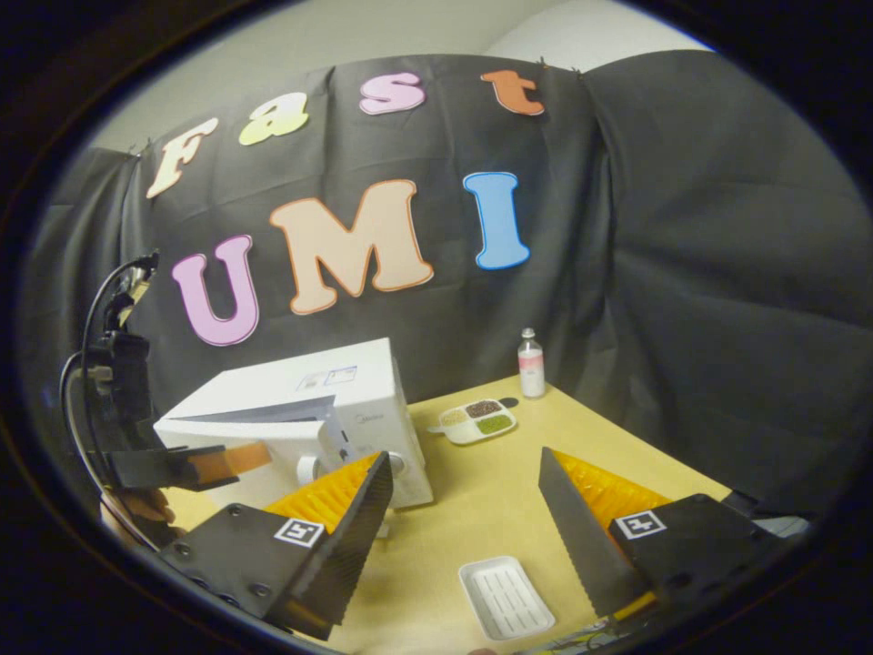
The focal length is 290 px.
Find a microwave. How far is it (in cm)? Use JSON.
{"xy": [305, 391], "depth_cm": 36.4}
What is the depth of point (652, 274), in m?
0.695
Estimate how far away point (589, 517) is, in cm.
7.3
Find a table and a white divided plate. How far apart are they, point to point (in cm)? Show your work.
Table: pixel (477, 518), depth ≈ 36.7 cm
White divided plate: pixel (477, 420), depth ≈ 64.8 cm
Difference across the image ≈ 10.1 cm
Depth difference = 64.8 − 36.7 = 28.1 cm
Distance = √(difference across the image² + depth difference²) = √(10.1² + 28.1²) = 29.9 cm
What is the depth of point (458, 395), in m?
0.796
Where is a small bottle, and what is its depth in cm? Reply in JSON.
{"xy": [530, 364], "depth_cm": 67.6}
